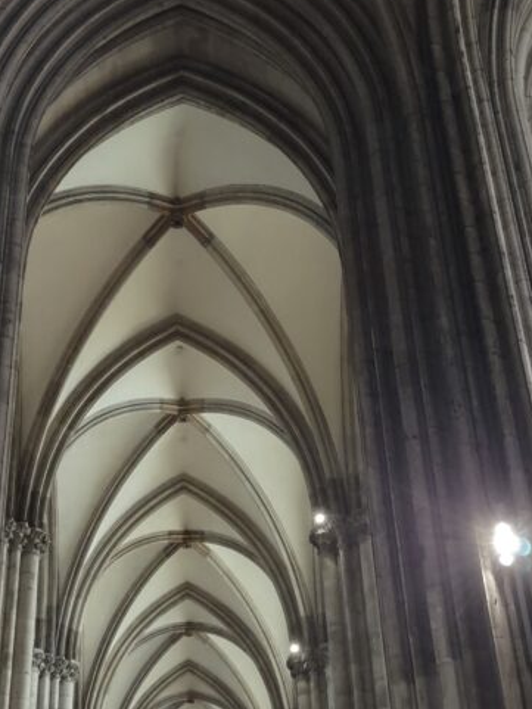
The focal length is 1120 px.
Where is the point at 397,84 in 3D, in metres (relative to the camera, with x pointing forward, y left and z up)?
(11.70, -1.31, 2.71)

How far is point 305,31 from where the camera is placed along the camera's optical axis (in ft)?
41.4

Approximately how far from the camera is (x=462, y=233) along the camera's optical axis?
10.3 metres

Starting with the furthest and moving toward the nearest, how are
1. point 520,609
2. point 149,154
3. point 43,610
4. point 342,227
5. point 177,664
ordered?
point 177,664 > point 43,610 > point 149,154 > point 342,227 > point 520,609

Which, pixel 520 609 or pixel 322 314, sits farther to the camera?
pixel 322 314

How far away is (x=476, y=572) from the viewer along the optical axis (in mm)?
8815

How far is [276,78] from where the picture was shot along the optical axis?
13791 mm

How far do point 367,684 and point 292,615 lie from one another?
17.2ft

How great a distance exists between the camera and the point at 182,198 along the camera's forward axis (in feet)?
52.9

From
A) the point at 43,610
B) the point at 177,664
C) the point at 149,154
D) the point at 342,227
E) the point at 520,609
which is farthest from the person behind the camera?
the point at 177,664

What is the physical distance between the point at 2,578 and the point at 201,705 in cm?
1802

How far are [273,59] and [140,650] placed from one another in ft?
60.2

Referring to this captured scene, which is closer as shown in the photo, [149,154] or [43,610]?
[149,154]

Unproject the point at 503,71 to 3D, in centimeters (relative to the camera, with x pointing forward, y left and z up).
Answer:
(1150, -232, 277)

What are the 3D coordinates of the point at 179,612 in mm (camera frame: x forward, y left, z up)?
(27020, 2135, -6352)

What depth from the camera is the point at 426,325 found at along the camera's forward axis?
10250 mm

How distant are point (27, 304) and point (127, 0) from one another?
5.23 m

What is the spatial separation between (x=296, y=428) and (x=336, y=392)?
89 cm

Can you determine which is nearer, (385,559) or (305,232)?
(385,559)

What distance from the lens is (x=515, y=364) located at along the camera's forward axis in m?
9.17

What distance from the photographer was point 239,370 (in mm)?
18014

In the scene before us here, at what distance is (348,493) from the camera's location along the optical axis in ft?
54.8

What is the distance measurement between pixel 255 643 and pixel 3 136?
16.9 meters
